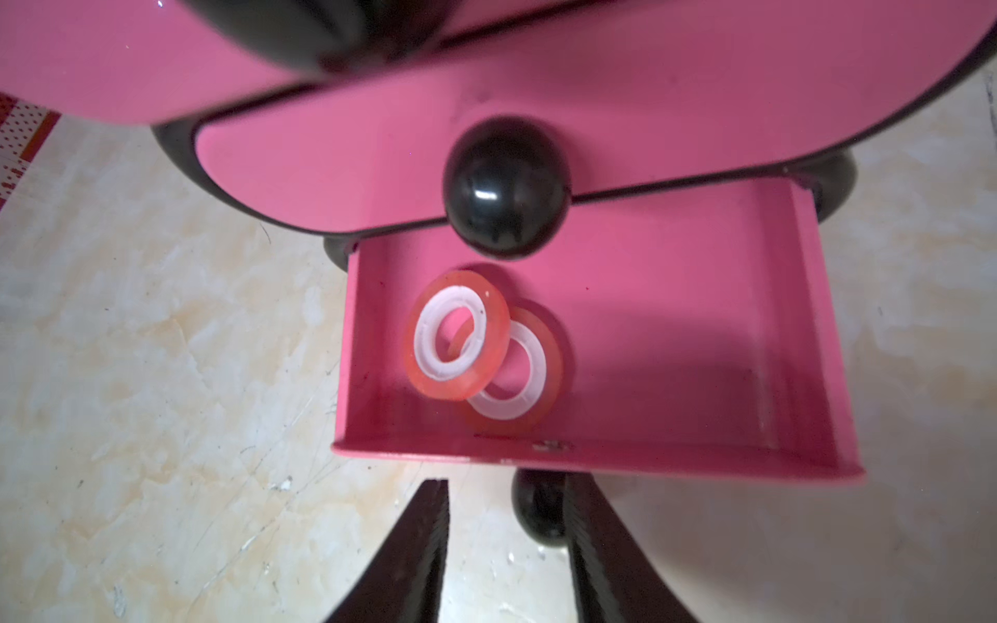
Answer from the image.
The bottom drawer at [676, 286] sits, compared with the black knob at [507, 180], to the right in the photo.
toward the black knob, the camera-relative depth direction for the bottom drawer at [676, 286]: closer
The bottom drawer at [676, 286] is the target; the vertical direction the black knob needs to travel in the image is down.
